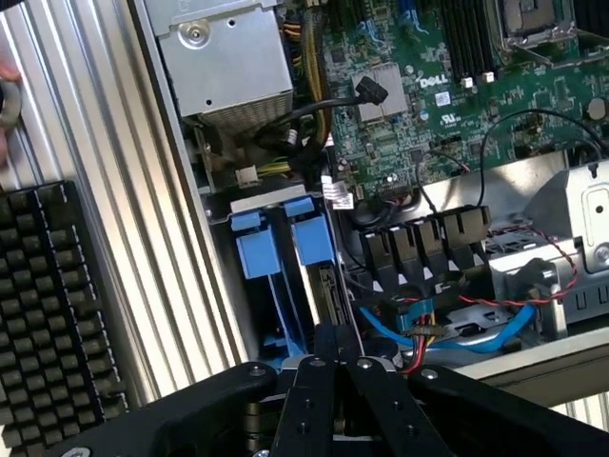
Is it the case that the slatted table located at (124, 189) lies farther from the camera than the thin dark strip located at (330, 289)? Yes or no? yes
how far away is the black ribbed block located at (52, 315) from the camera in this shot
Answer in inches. 13.7 in, roughly.
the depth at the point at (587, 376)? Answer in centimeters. Looks like 23.4 cm.
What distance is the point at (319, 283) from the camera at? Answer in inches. Its depth is about 9.2 in.
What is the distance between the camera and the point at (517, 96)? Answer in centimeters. It's roughly 35.8 cm from the lens.
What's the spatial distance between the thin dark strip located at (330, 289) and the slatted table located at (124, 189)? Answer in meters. It comes to 0.248 m.
